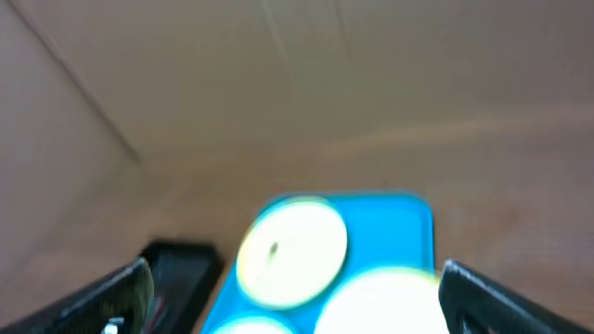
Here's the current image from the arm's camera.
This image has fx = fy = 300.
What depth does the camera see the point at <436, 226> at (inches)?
The camera is 17.1 in from the point at <436, 226>.
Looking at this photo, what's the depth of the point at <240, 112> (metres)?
Its depth is about 0.776 m.
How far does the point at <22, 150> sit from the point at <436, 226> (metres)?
1.032 m or so.
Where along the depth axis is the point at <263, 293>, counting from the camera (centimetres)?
Around 44.8 cm.
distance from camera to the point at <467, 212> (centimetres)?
Estimated at 43.1 cm.
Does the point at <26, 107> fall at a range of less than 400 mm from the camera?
Nope
